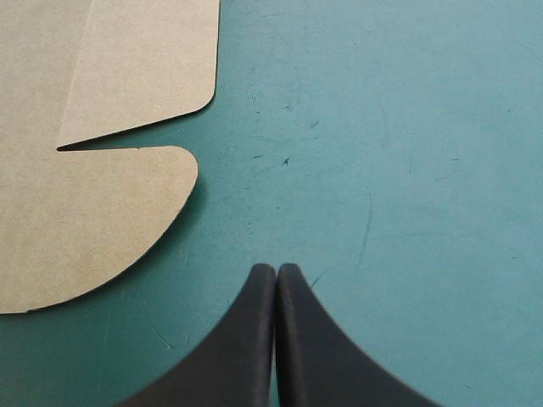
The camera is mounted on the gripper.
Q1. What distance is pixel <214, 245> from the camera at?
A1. 9.4 inches

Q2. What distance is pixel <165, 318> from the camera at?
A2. 8.7 inches

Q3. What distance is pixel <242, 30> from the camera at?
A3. 12.3 inches

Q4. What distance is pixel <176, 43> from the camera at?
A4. 12.2 inches

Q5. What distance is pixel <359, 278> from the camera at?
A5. 8.9 inches

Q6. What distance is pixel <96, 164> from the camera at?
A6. 10.4 inches

